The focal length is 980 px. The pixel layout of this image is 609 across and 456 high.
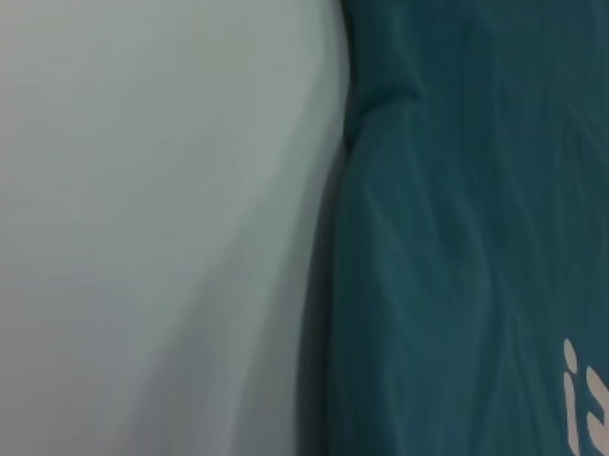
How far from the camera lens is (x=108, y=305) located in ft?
0.611

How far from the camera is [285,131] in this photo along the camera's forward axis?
0.845 ft

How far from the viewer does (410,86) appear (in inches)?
11.82

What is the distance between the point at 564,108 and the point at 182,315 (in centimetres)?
31.2

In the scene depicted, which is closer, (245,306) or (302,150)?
(245,306)

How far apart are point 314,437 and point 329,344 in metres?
0.023

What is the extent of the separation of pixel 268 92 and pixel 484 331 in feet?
0.367

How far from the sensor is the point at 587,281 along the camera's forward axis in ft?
1.399

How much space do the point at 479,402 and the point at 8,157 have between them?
17.6 cm

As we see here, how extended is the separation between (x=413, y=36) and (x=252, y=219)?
12.3 centimetres

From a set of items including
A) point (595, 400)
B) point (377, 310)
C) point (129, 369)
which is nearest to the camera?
point (129, 369)

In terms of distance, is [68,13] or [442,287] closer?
[68,13]

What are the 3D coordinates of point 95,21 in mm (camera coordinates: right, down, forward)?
(-44, -43, 204)

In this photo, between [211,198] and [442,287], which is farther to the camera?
[442,287]

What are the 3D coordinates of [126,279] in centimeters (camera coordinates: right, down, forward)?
(-3.5, 1.0, 19.2)

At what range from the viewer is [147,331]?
19.4cm

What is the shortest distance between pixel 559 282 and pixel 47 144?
0.264 m

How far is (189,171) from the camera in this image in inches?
8.58

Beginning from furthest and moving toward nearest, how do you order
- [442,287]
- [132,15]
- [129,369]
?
1. [442,287]
2. [132,15]
3. [129,369]

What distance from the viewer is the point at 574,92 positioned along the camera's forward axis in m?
0.490

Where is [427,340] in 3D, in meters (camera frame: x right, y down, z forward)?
(0.034, 0.031, 0.277)

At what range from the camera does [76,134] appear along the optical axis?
190 mm

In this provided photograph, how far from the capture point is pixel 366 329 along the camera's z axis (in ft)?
0.791
